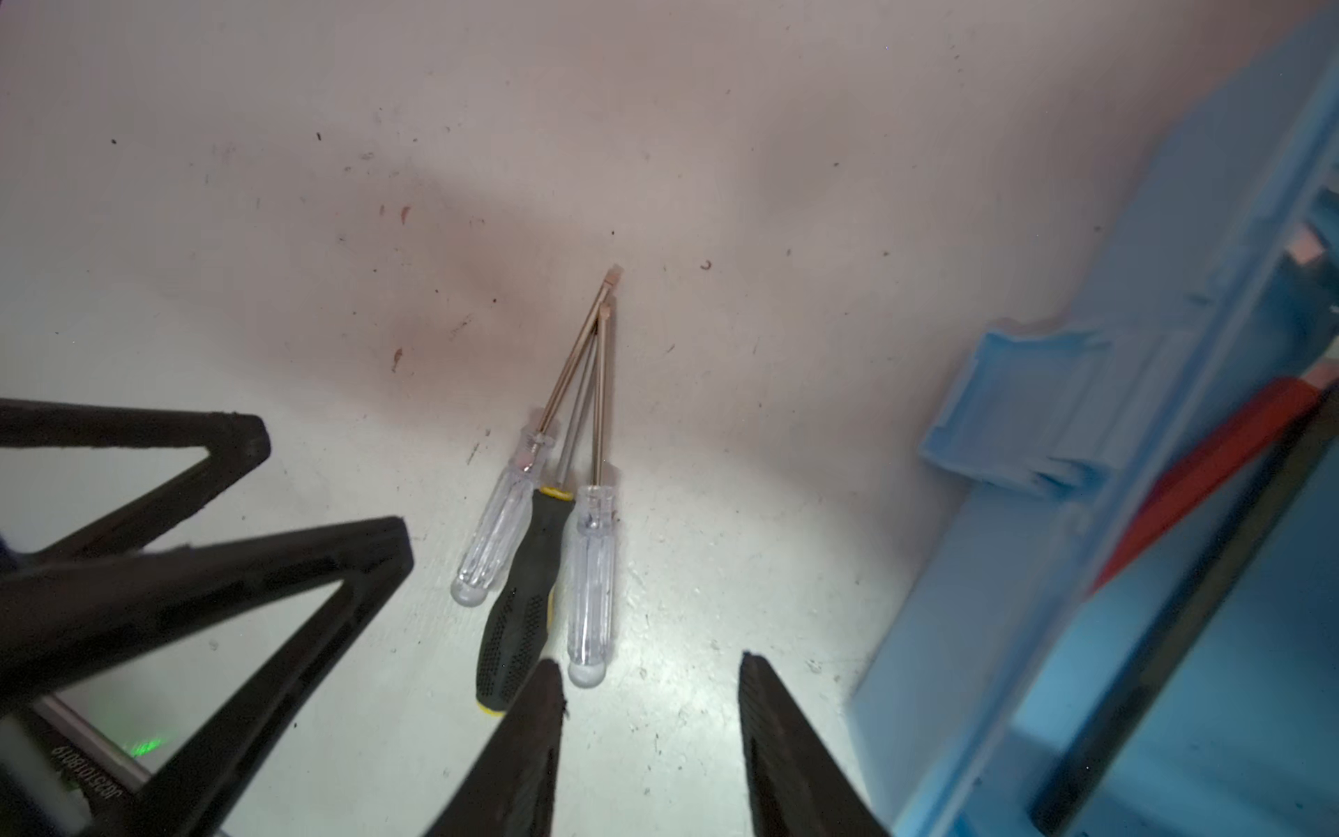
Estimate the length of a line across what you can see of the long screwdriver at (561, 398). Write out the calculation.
Real size ≈ 14.6 cm
Edges: (465, 605), (621, 270)
Apparent size = √((621 - 465)² + (605 - 270)²) = 370 px
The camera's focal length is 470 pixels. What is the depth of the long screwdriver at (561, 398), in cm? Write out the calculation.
Depth = focal length · real size / apparent size = 470 · 14.6 / 370 = 18.5 cm
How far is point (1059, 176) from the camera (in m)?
0.170
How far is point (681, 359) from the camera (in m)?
0.194
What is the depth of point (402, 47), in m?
0.224
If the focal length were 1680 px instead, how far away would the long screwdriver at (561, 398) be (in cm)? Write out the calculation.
Depth = focal length · real size / apparent size = 1680 · 14.6 / 370 = 66.3 cm
